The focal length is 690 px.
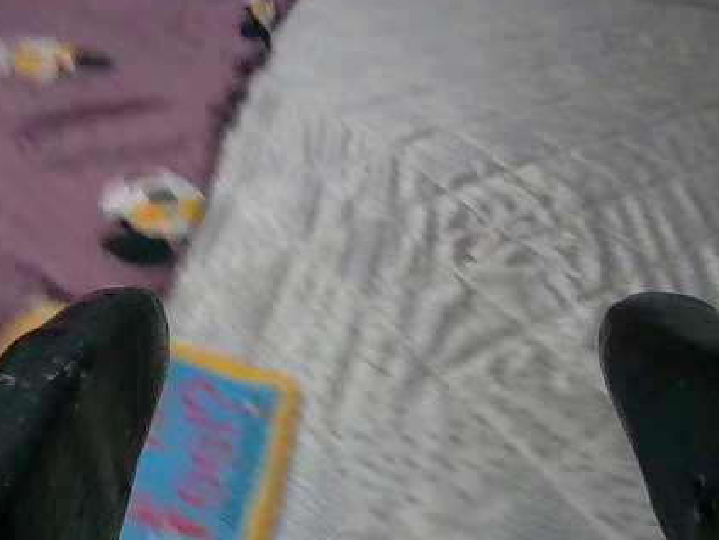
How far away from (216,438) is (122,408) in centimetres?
35.5

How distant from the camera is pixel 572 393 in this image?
19.95 inches

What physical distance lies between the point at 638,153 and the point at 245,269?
1.705 ft

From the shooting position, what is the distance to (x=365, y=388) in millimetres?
487

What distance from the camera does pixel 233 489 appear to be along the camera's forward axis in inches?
15.79

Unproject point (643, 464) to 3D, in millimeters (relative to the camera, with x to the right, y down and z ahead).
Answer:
(37, 26, 90)

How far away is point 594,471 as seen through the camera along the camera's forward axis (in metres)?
0.454

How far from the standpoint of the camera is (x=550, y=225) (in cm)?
68.2

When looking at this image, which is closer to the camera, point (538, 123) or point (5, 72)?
point (5, 72)

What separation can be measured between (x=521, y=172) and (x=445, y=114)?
14.1 centimetres

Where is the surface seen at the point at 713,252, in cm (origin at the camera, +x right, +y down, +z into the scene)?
(34.9, -1.7, 68.5)

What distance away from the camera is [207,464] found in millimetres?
408

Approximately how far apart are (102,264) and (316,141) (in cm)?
31.3

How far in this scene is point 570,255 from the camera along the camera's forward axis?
64.7 cm

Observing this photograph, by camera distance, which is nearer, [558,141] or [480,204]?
[480,204]

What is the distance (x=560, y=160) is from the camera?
789 millimetres

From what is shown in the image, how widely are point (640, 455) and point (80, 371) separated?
71 millimetres

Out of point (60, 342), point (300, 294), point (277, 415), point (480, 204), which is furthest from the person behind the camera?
point (480, 204)

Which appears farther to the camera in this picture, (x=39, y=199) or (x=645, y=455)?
(x=39, y=199)

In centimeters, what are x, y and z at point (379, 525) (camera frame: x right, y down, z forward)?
(1.1, 15.2, 40.6)

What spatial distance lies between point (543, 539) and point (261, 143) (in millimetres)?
492

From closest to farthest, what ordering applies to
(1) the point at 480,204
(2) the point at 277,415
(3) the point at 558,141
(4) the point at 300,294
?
(2) the point at 277,415
(4) the point at 300,294
(1) the point at 480,204
(3) the point at 558,141

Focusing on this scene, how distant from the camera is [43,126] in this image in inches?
26.06
